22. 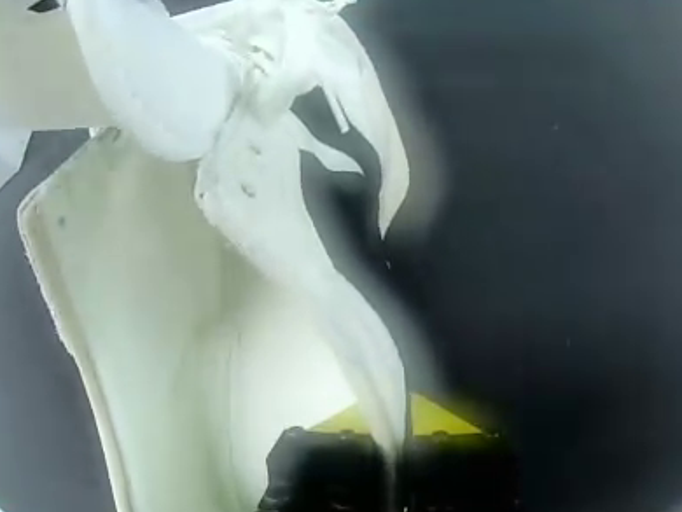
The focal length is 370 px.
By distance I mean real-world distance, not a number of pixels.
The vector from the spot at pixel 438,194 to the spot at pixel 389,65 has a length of 9.0 cm.
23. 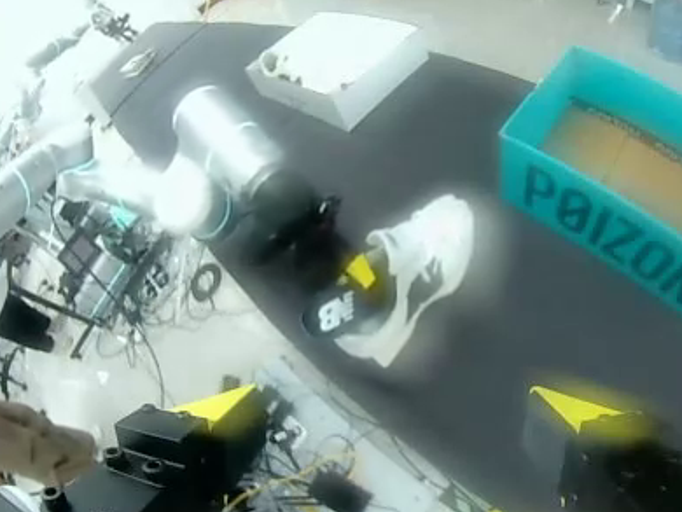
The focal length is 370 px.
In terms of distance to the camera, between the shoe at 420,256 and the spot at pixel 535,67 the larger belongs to the spot at pixel 535,67.
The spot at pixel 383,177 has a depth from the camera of 67.7 cm.
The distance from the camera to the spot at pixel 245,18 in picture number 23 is 325.8 cm.
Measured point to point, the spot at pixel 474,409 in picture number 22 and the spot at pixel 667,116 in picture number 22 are 20.2 cm apart.
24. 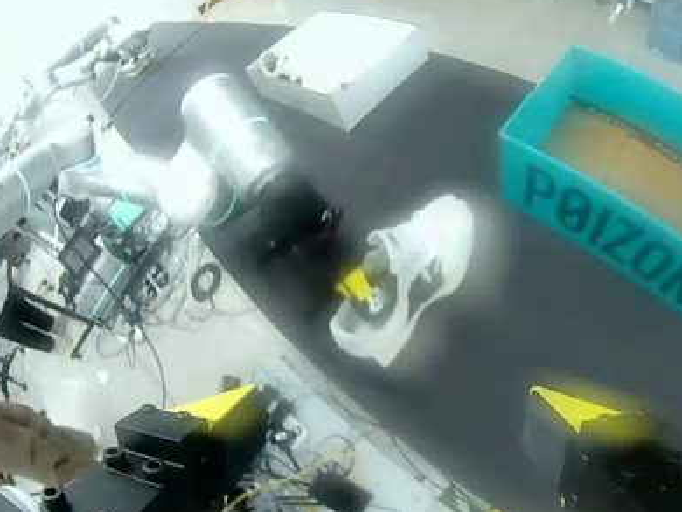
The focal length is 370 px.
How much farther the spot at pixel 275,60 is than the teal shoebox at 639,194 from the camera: 39.2 cm.
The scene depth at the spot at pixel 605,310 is 43.2 cm.
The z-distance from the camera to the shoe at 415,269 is 48.1 cm.
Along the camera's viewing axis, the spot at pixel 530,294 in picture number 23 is 49.0 cm out.
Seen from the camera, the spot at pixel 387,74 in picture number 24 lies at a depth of 73.4 cm.
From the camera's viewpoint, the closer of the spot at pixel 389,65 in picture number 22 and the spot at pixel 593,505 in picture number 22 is the spot at pixel 593,505 in picture number 22.
